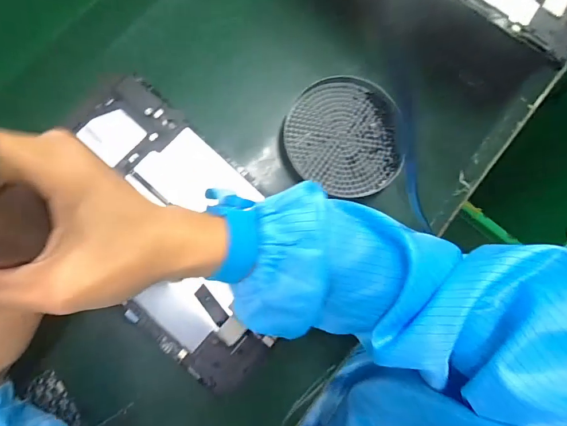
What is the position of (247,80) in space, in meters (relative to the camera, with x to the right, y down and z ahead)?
(-0.034, -0.123, 0.339)

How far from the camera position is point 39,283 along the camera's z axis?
0.443 feet

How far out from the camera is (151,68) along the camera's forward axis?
0.333 m

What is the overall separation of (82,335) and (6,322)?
8.2 centimetres

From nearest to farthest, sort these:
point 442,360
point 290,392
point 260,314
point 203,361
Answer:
point 260,314, point 442,360, point 203,361, point 290,392

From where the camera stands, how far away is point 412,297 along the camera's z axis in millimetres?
245

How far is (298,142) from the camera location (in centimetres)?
34.2

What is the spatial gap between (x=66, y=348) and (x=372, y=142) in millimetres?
323

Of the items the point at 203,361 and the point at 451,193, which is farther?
the point at 451,193

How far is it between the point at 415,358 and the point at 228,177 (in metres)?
0.193

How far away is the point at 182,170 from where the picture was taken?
304 mm

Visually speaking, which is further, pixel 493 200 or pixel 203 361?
pixel 493 200

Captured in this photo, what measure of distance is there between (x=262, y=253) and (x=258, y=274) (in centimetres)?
1.4

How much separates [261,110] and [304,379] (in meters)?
0.245

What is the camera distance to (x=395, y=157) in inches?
13.99

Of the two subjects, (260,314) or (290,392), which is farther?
(290,392)

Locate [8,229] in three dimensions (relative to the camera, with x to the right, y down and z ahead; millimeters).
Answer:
(-120, 7, 149)

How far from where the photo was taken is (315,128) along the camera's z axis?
1.137 ft

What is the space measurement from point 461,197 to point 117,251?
0.322 meters

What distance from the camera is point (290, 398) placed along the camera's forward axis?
324 millimetres

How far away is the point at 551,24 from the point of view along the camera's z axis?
0.311 meters

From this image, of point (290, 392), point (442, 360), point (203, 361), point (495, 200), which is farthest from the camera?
point (495, 200)

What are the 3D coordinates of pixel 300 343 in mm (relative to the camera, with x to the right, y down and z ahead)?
(14, 117, 335)
